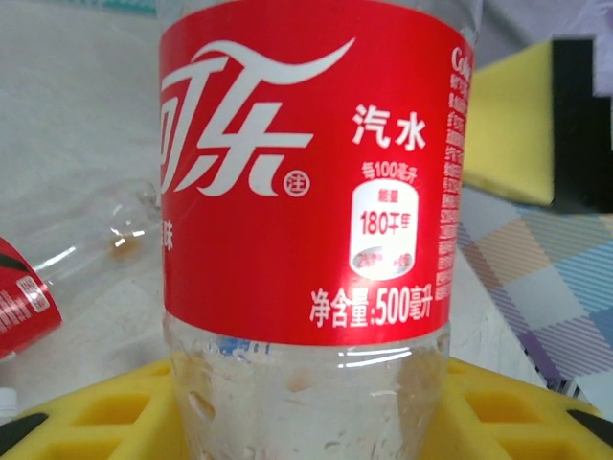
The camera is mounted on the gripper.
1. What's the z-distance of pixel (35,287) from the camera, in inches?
8.3 in.
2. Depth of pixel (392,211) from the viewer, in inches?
2.0 in.
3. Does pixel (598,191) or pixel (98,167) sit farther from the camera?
Pixel (98,167).
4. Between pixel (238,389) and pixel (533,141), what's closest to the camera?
Pixel (238,389).
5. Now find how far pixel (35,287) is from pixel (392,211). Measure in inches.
9.1 in.
